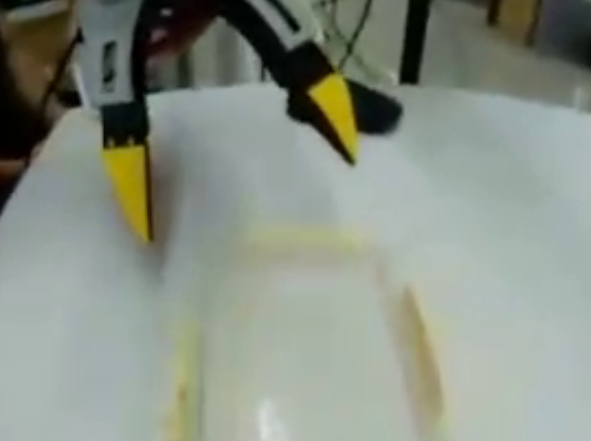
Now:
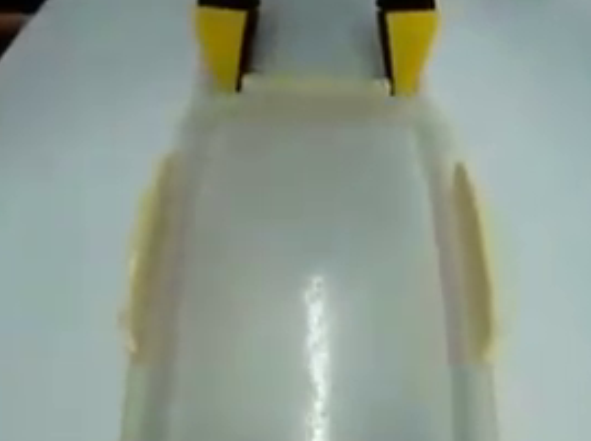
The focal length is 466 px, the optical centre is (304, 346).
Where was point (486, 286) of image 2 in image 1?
[437, 375]
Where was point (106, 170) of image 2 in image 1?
[125, 306]
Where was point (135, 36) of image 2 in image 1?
hidden
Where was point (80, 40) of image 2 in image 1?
[80, 190]
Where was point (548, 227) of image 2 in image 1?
[480, 324]
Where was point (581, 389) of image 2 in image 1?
[523, 439]
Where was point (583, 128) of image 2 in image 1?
[503, 239]
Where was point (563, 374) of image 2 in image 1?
[507, 430]
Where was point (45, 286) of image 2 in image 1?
[84, 400]
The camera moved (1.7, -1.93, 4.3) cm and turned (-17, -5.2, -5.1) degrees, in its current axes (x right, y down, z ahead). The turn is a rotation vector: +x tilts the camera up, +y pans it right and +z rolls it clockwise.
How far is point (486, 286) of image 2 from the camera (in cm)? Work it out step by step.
Match in image 1: (437, 375)
Lens distortion: too large to triangulate
Estimated depth ~ 15.3 cm
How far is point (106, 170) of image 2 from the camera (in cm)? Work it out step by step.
Match in image 1: (125, 306)
Lens distortion: too large to triangulate
Estimated depth ~ 17.4 cm
